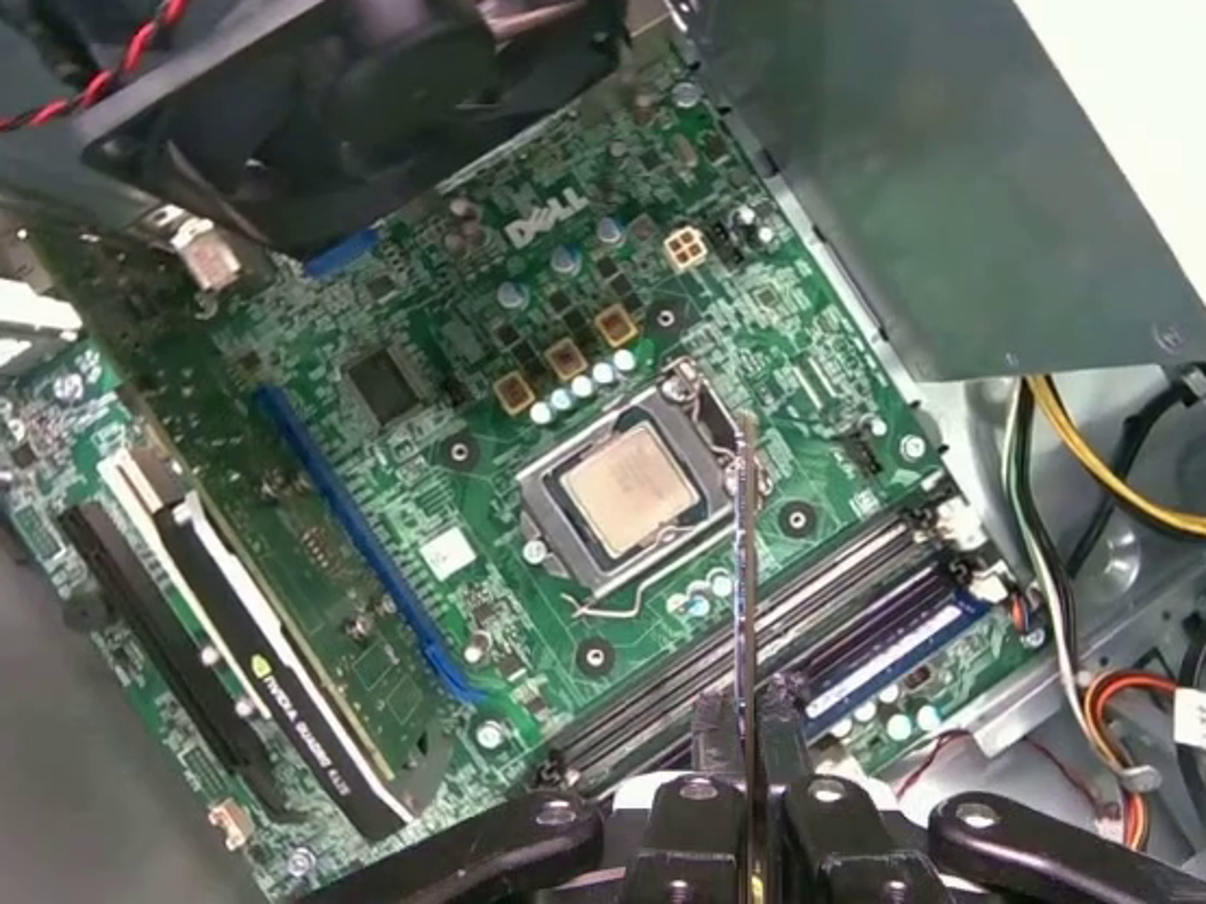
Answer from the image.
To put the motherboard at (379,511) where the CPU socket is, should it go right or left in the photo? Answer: Right.
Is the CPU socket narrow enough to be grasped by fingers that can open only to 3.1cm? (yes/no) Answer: No.
